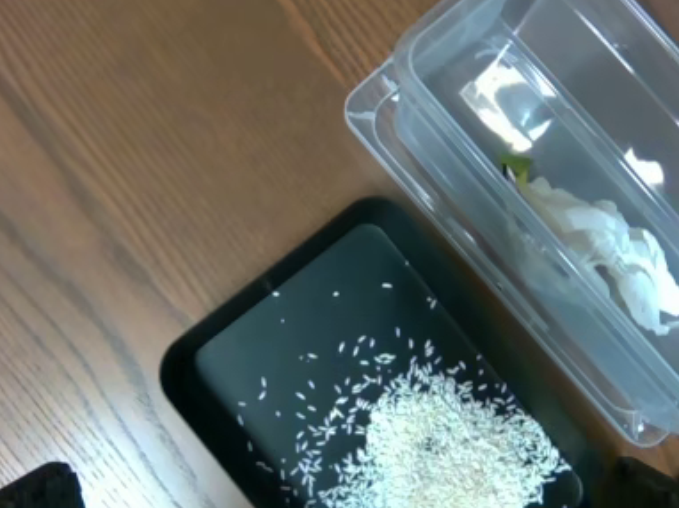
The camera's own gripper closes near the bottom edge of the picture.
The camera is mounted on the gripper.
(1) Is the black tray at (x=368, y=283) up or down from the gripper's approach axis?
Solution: down
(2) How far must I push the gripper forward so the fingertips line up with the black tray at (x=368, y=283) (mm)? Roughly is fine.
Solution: roughly 290 millimeters
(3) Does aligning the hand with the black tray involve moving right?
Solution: yes
